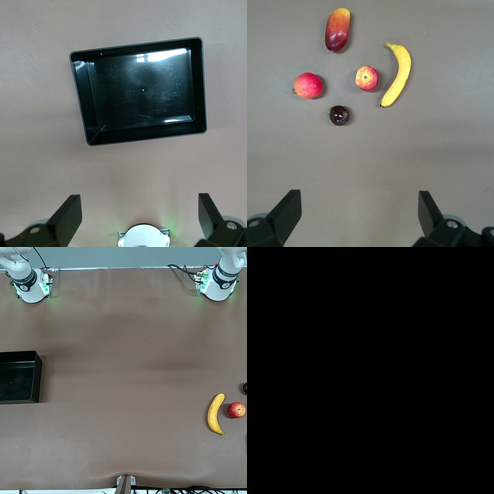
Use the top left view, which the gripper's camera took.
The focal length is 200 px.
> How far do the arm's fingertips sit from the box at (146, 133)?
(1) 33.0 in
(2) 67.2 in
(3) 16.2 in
(3)
